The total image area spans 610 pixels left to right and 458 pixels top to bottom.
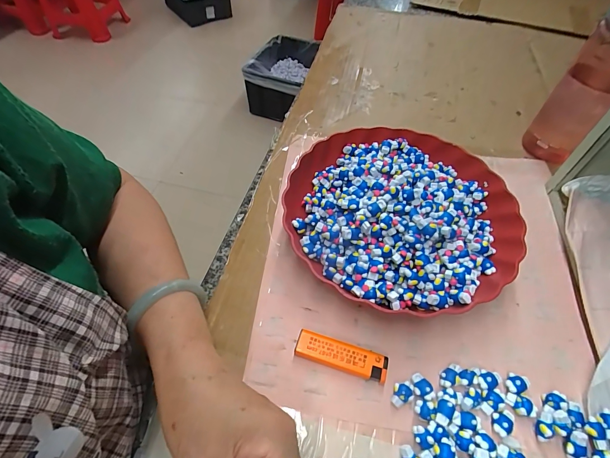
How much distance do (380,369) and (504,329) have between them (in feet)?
0.448

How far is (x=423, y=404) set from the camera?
26.2cm

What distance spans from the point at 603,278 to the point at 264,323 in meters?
0.346

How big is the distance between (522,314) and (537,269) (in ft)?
0.202

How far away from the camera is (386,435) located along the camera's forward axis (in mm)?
257

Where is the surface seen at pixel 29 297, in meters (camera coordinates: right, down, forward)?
(-0.148, 0.037, 0.173)

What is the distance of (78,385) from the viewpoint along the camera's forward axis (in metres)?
0.175

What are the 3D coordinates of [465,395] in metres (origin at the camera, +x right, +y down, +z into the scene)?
(0.133, 0.138, 0.268)

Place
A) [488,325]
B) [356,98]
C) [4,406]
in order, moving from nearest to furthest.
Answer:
[4,406] < [488,325] < [356,98]

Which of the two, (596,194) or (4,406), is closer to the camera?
(4,406)

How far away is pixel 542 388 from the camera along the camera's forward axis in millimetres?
280

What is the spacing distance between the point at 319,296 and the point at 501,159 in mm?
338

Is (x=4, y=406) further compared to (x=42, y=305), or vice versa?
(x=42, y=305)

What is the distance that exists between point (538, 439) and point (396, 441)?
0.367 feet

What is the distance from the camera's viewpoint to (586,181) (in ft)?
1.269

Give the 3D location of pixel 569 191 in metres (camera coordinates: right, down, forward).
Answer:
(0.314, -0.045, 0.383)

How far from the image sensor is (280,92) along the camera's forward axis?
5.437 feet

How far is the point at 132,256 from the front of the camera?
0.274 metres

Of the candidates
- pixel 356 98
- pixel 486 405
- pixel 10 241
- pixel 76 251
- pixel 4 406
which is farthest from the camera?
pixel 356 98

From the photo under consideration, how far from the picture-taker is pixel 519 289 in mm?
336

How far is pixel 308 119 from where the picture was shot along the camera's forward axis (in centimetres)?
51.1

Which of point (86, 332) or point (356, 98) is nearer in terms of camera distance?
point (86, 332)
